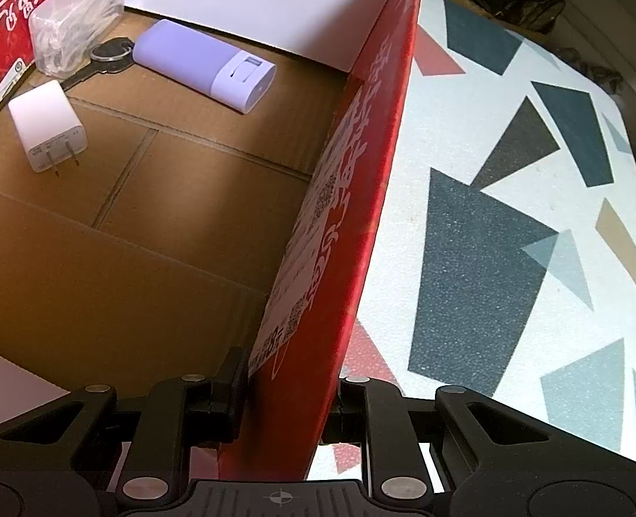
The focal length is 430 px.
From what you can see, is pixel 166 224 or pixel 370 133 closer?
pixel 370 133

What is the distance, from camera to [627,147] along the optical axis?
1.305ft

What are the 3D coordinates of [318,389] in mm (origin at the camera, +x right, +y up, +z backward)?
(0, -25, -83)

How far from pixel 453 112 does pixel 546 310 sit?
0.164 metres

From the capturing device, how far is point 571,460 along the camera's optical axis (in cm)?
5.9

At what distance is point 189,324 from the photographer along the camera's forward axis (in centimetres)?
19.8

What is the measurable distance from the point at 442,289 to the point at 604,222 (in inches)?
7.93

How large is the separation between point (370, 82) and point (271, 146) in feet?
0.296

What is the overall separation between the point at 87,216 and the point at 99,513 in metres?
0.190

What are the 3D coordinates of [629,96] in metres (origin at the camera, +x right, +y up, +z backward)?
(0.754, 0.377, -0.797)

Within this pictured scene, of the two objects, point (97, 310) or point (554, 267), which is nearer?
point (97, 310)

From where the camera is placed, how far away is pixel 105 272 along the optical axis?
196 mm

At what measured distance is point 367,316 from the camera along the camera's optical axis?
9.19 inches

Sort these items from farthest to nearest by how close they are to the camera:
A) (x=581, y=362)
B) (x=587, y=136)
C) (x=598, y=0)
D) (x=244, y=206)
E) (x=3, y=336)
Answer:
1. (x=598, y=0)
2. (x=587, y=136)
3. (x=581, y=362)
4. (x=244, y=206)
5. (x=3, y=336)

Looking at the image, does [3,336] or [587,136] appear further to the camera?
[587,136]

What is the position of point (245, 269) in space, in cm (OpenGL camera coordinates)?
(-3.6, -0.6, -21.6)

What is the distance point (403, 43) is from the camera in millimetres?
139

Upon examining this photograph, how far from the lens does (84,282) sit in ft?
0.628

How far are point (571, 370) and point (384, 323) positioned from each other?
146 millimetres

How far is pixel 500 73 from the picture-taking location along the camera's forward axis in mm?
367

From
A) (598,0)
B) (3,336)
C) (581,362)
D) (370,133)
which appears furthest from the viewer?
(598,0)

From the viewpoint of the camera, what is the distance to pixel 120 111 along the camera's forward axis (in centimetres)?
23.2

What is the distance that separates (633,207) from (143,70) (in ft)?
1.470
